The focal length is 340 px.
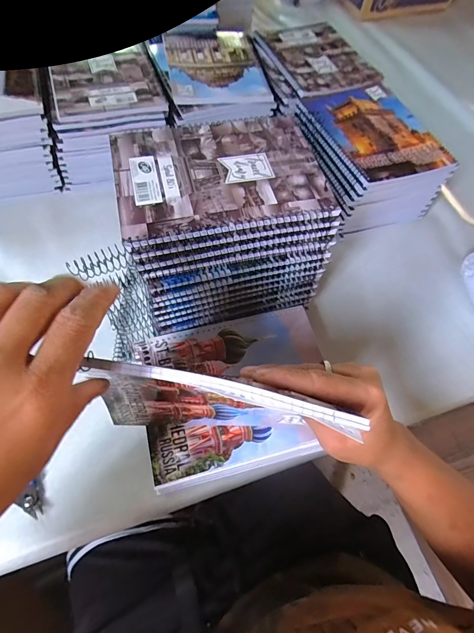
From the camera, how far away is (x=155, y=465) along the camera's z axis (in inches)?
12.14

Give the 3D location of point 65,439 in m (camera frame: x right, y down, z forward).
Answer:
(-0.182, 0.130, 0.358)

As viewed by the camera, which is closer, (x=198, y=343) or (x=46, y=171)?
(x=198, y=343)

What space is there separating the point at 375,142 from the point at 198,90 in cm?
26.5

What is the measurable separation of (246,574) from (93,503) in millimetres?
198

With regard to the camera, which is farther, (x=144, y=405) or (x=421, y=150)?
(x=421, y=150)

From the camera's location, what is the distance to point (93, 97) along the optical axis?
0.468 metres

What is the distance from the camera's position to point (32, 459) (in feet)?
0.483

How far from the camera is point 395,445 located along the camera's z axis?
0.250 metres

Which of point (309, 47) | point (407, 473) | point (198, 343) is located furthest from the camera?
point (309, 47)

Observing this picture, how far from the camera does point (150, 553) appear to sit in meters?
0.445

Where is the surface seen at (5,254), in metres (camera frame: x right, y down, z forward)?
(-0.328, -0.088, 0.477)

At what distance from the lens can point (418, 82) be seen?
0.772m

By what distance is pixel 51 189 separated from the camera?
0.525 m

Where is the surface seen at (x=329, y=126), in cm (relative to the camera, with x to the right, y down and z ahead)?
(12.9, -26.6, 47.2)

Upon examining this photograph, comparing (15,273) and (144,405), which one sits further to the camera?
(15,273)

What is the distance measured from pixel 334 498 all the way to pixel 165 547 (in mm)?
235

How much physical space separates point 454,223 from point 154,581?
0.679m

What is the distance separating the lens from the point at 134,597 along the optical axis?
1.341 feet

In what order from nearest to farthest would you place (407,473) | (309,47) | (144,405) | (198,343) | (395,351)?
(407,473), (144,405), (198,343), (395,351), (309,47)

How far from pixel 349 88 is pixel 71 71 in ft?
1.380

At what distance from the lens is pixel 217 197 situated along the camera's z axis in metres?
0.310

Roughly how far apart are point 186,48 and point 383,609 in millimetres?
746
